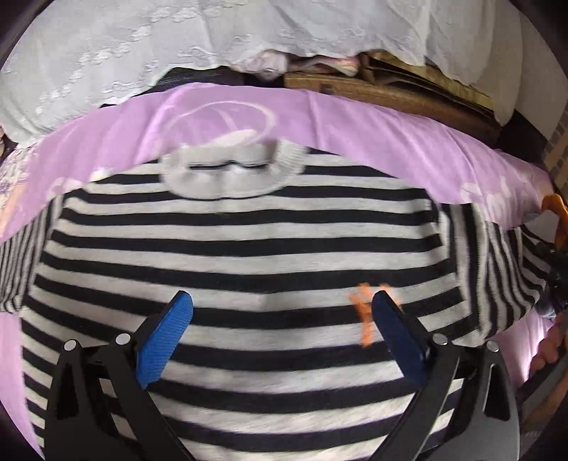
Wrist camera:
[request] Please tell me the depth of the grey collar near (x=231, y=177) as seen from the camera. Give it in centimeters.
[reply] 20.0 centimeters.
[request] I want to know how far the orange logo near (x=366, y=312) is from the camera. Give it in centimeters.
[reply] 13.2 centimeters.
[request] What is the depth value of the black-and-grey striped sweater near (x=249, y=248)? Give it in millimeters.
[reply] 162 millimeters.
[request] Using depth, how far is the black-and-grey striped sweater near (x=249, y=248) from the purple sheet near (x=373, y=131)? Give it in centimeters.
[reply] 20.6 centimeters.
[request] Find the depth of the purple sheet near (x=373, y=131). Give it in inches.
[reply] 9.1 inches.
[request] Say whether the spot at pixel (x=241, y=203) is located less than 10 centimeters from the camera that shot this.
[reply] Nope.
